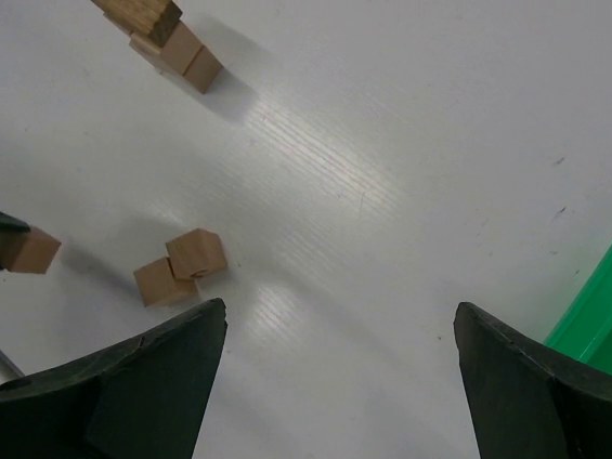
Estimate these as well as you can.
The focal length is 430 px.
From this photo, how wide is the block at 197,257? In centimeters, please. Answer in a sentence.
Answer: To fit around the block at 197,257, the fingers should spread 4.0 centimeters.
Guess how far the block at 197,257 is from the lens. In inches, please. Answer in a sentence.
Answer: In this image, the depth of the block at 197,257 is roughly 12.4 inches.
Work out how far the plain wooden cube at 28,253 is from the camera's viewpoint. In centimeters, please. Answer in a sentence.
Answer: From the viewpoint of this photo, the plain wooden cube at 28,253 is 32.0 centimeters away.
